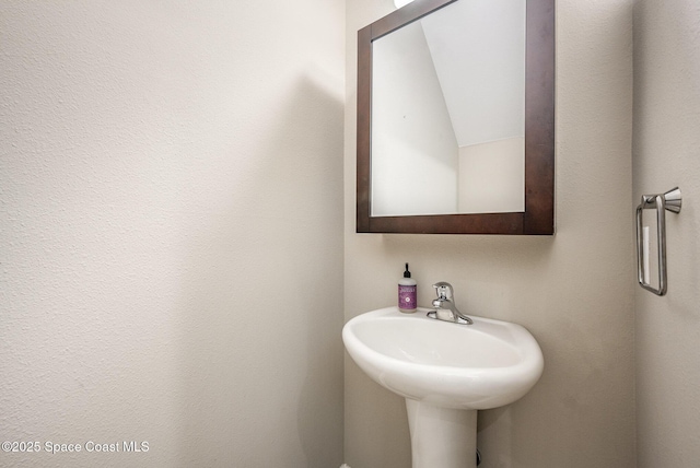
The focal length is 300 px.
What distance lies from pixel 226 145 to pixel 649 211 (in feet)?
3.56

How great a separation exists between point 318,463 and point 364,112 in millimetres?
1383

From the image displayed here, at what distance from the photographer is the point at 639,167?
73 centimetres

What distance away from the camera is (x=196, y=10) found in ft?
2.75

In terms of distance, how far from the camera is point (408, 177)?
3.72 feet

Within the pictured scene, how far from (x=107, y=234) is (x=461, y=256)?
991 millimetres

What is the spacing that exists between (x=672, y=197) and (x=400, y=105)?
834 mm

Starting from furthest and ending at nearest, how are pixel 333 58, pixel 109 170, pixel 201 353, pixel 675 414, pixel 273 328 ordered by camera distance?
pixel 333 58, pixel 273 328, pixel 201 353, pixel 109 170, pixel 675 414

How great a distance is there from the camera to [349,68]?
1.31 metres

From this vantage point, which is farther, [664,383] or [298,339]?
[298,339]

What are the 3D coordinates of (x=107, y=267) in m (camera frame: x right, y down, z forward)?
(-0.55, 0.08, 0.69)

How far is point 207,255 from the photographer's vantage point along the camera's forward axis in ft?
2.84

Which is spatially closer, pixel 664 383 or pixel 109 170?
pixel 664 383

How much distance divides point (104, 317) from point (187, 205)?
324 mm

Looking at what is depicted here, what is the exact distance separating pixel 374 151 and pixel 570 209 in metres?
0.66

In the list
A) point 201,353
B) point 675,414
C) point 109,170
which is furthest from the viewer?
point 201,353

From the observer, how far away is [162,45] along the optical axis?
30.5 inches

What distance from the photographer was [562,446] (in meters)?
0.84

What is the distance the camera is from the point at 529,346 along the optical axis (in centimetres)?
75

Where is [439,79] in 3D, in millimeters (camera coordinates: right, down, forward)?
(312, -541, 1055)

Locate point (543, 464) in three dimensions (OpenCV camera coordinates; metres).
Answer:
(0.56, 0.66, 0.87)

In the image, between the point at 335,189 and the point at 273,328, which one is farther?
the point at 335,189

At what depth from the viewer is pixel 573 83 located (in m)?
0.82
